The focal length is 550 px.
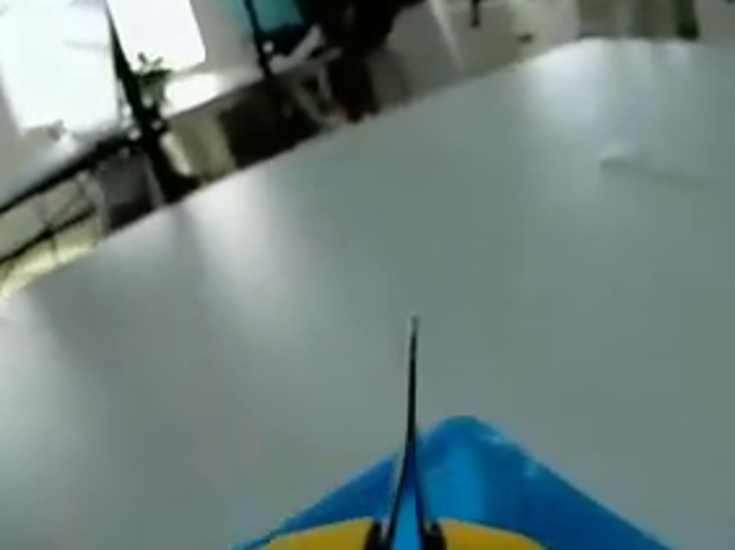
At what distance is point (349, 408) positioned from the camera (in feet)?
0.906

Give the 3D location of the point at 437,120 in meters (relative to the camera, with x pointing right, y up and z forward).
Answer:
(0.093, 0.208, 0.718)

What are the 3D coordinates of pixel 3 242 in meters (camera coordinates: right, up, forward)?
(-2.767, 0.213, 3.530)

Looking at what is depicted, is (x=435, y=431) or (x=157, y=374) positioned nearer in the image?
(x=435, y=431)

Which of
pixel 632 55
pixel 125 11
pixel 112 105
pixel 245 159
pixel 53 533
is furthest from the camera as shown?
pixel 125 11

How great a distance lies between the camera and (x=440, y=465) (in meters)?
0.173

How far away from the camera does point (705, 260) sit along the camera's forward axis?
0.955 ft

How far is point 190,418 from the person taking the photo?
0.988ft

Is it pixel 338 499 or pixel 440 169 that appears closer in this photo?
pixel 338 499

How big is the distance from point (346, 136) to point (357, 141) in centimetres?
4.5

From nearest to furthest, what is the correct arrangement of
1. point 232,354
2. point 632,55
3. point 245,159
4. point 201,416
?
1. point 201,416
2. point 232,354
3. point 632,55
4. point 245,159

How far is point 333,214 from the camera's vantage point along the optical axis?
0.516m

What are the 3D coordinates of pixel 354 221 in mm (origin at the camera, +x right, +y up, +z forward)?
(-12, 47, 488)

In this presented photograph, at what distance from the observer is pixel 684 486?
6.91 inches

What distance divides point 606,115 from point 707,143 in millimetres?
160

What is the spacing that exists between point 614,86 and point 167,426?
67.8cm

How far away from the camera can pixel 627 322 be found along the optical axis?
26.9 centimetres

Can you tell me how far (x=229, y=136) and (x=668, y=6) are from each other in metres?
2.316

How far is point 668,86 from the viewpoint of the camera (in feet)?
2.004

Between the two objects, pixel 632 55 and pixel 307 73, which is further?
pixel 307 73

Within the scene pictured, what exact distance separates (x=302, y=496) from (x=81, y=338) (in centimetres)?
30.5

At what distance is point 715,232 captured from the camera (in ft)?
1.020

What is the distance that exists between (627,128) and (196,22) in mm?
3939
